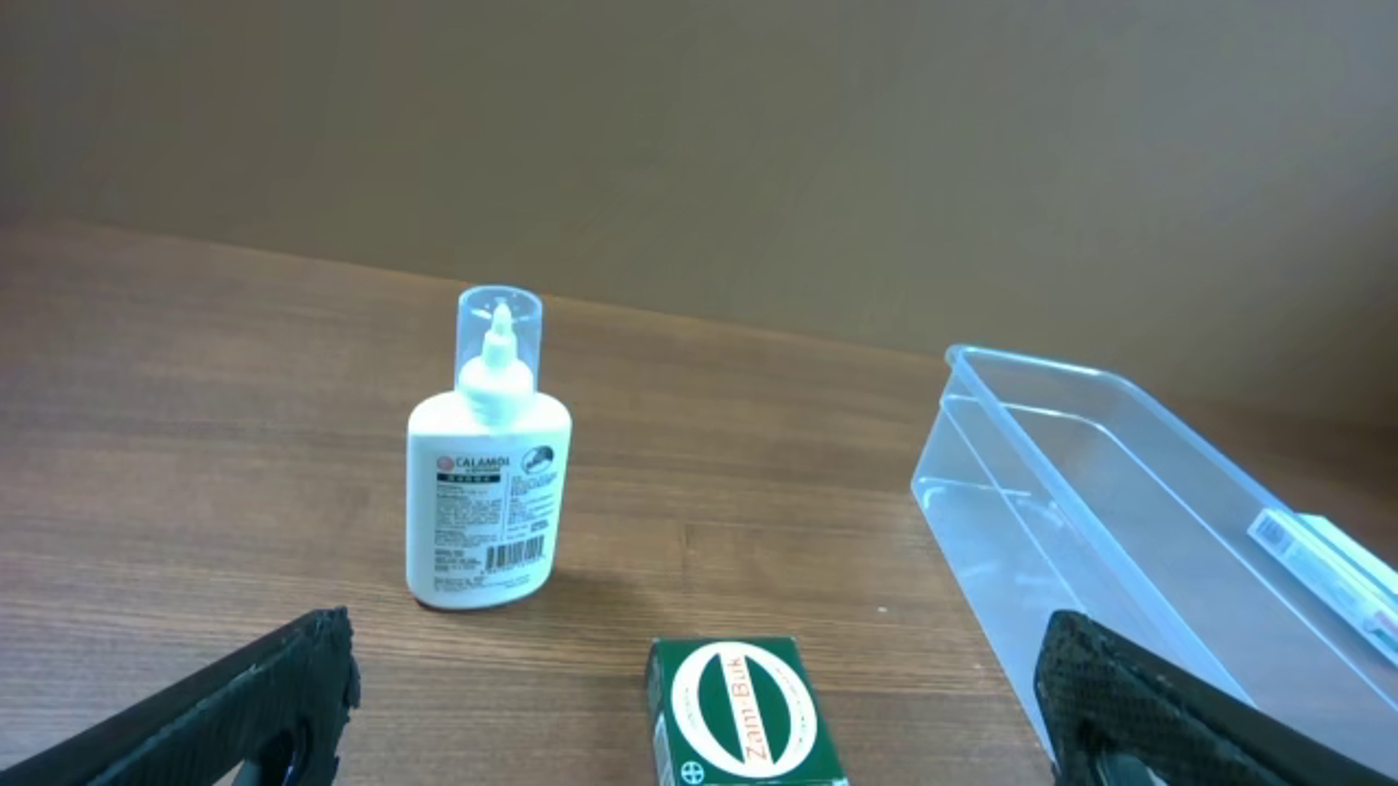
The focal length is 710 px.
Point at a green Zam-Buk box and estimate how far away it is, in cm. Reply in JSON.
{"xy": [739, 732], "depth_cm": 25.6}
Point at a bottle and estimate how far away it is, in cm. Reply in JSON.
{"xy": [488, 429], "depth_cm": 26.2}
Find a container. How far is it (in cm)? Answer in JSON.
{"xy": [1060, 494], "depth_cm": 31.3}
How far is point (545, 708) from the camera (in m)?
0.277
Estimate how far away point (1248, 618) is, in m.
0.354
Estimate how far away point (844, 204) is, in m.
0.596
